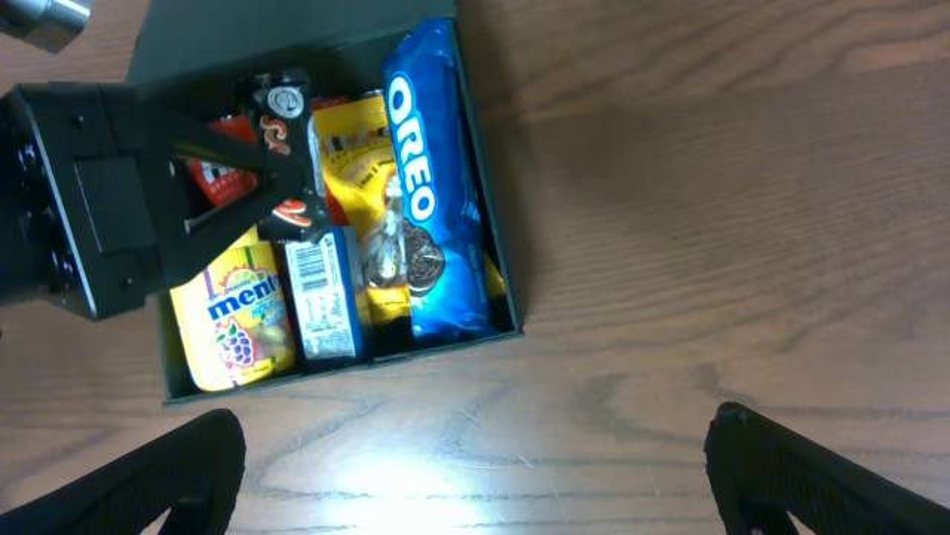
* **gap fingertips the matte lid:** 30.1 centimetres
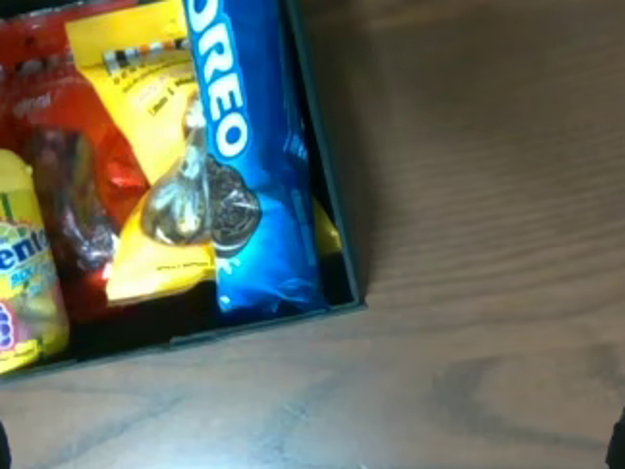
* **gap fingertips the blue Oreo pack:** 16.7 centimetres
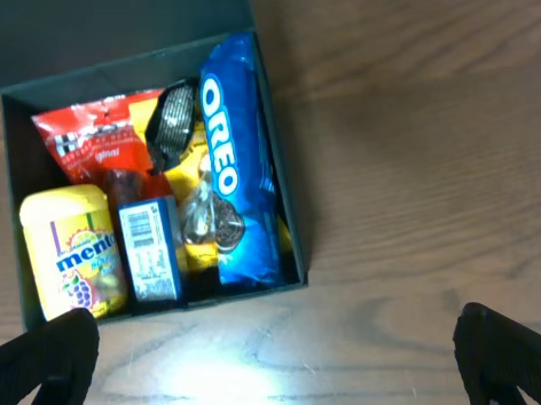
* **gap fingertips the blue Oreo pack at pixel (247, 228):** 14.5 centimetres
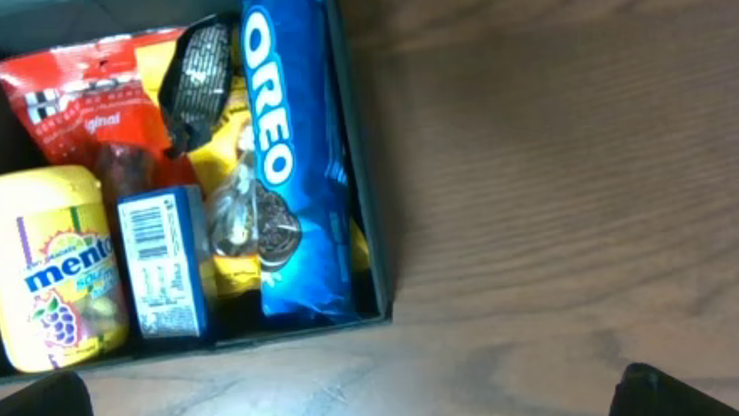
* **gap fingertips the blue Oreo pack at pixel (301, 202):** 14.9 centimetres
